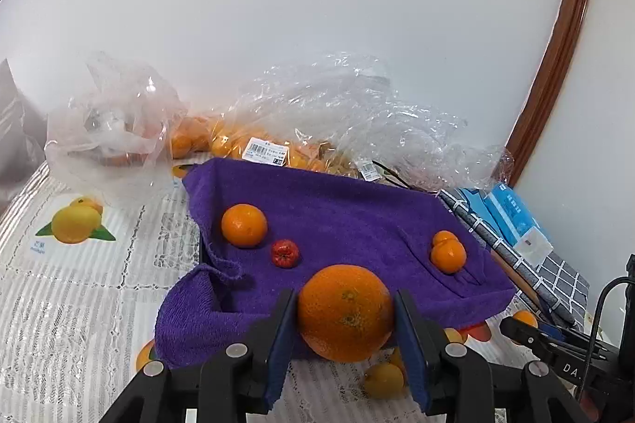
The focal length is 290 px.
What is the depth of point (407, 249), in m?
0.337
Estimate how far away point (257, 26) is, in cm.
34.6
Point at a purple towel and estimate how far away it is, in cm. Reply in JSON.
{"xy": [382, 229], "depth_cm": 35.4}
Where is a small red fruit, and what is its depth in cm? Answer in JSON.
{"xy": [286, 254], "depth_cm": 23.4}
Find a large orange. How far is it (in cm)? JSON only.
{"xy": [345, 308], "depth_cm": 10.5}
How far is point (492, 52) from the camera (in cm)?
50.6
